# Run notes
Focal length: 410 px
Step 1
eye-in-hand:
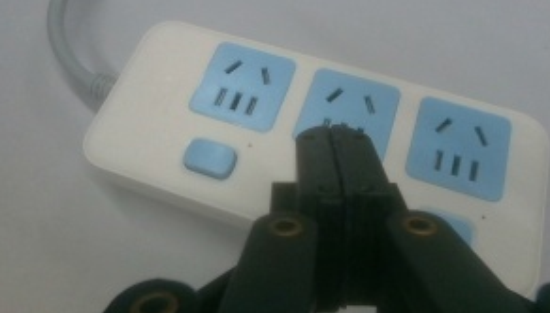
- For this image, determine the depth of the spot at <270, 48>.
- 6.6in
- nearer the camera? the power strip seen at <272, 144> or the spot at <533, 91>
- The power strip seen at <272, 144>
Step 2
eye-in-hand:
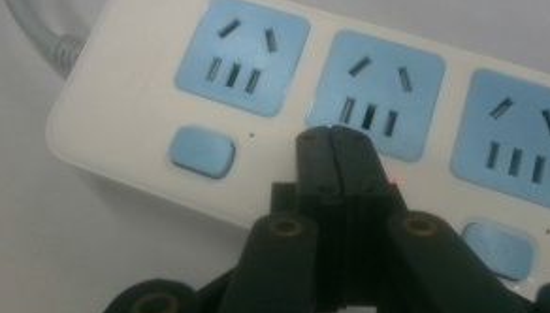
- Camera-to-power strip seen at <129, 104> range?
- 4.9in
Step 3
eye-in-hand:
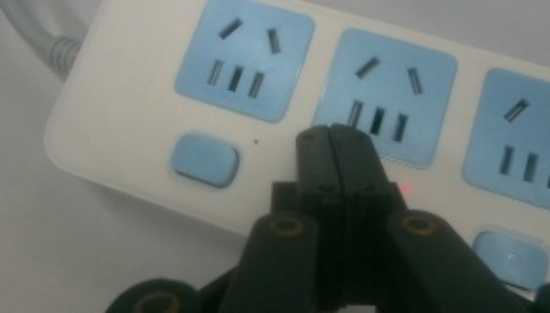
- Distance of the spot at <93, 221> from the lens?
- 5.8in
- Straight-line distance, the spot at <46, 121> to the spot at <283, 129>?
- 3.8in
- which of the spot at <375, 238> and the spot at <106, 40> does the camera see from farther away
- The spot at <106, 40>
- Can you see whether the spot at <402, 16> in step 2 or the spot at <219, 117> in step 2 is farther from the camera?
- The spot at <402, 16> in step 2
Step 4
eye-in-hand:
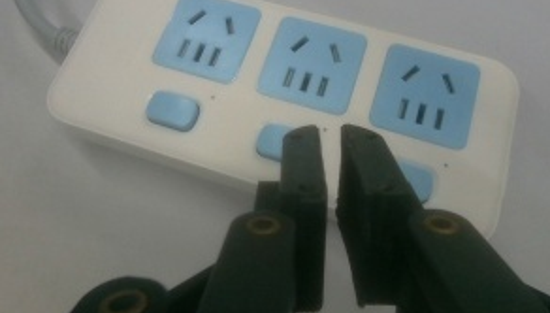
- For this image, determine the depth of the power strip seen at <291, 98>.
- 5.7in
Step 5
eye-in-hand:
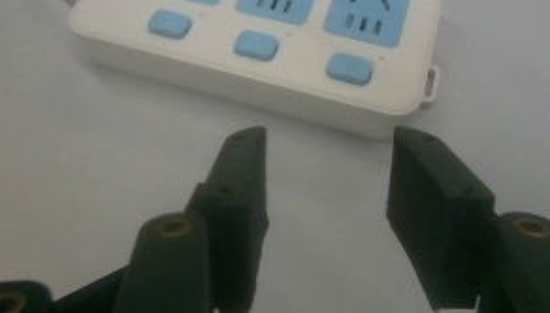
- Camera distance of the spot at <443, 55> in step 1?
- 7.7in
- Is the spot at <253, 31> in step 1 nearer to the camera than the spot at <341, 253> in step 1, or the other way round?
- The spot at <341, 253> in step 1
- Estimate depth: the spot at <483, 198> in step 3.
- 4.2in
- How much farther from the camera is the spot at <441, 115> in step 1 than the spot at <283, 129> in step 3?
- 1.4in
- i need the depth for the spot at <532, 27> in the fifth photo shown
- 8.2in
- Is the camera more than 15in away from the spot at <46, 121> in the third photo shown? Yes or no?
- No
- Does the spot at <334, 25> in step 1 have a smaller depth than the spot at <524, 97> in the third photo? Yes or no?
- No
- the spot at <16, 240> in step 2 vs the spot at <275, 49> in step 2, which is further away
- The spot at <16, 240> in step 2
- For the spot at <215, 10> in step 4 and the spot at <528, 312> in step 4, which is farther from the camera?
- The spot at <215, 10> in step 4
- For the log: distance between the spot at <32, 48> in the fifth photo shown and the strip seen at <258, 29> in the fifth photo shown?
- 5.1in
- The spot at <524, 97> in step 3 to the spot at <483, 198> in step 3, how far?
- 1.2in
